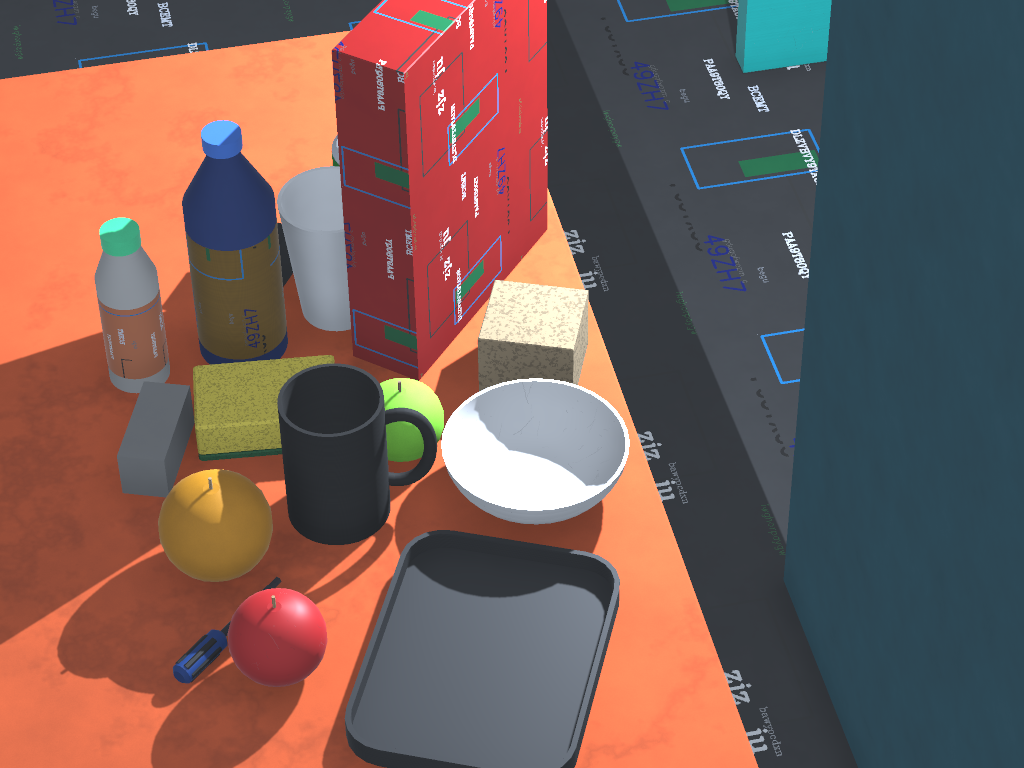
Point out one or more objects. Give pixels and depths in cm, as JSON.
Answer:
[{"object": "screwdriver", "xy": [205, 651], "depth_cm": 190.3}, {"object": "bowl", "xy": [535, 450], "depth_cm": 206.0}]

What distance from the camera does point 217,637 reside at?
191.2 cm

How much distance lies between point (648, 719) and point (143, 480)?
42.9cm

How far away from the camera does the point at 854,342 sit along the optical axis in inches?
105.54

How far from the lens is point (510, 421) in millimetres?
2065

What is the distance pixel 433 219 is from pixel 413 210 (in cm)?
4.0

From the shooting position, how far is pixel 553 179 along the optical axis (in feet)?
12.017

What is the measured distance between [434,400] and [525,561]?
5.78 inches

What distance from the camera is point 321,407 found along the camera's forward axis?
200.0 cm

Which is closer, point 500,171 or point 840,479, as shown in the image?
point 500,171

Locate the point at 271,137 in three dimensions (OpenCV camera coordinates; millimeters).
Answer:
(-208, -213, 2350)

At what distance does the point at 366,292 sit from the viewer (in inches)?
82.21

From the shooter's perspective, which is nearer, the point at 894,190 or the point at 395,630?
the point at 395,630

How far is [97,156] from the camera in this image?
233.3 centimetres

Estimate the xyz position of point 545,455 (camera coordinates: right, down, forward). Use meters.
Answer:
(0.025, 0.054, 2.057)

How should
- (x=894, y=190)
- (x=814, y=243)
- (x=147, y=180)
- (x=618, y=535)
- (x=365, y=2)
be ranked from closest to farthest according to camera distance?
(x=618, y=535) < (x=147, y=180) < (x=894, y=190) < (x=814, y=243) < (x=365, y=2)

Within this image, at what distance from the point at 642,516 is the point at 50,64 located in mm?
2071

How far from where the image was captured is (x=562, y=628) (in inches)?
76.04
